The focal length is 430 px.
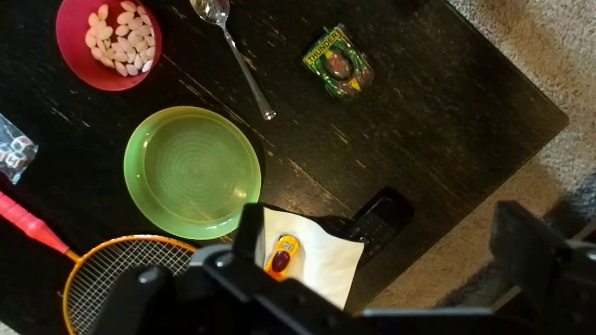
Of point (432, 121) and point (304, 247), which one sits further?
point (304, 247)

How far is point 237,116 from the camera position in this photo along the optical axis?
0.556 m

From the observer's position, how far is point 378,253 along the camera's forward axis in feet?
1.944

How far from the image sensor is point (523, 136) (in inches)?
20.50

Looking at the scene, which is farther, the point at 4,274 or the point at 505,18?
the point at 505,18

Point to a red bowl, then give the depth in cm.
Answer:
[73,36], 53.2 cm

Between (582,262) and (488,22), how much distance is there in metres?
0.872

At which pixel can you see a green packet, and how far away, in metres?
(337, 63), 0.471 metres

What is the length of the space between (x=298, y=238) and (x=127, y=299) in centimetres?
50.6

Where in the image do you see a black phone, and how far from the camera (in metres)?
(381,219), 0.575 metres

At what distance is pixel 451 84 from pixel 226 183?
12.43 inches

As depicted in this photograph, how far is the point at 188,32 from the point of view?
528 millimetres

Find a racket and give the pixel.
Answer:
(123, 258)

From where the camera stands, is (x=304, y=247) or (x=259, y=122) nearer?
(x=259, y=122)

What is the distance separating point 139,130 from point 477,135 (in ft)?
1.422

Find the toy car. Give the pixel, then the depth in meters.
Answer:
(281, 258), 0.596 meters

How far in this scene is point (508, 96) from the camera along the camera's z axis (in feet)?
1.670

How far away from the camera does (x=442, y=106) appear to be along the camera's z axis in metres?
0.522

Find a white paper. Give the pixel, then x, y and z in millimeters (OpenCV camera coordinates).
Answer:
(326, 262), at (41, 136, 606)

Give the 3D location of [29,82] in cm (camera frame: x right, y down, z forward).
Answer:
(-35.9, -11.5, 57.4)

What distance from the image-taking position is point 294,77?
1.742ft

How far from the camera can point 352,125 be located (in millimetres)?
542

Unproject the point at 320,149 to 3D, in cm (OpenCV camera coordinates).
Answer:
(2.9, -2.4, 55.7)
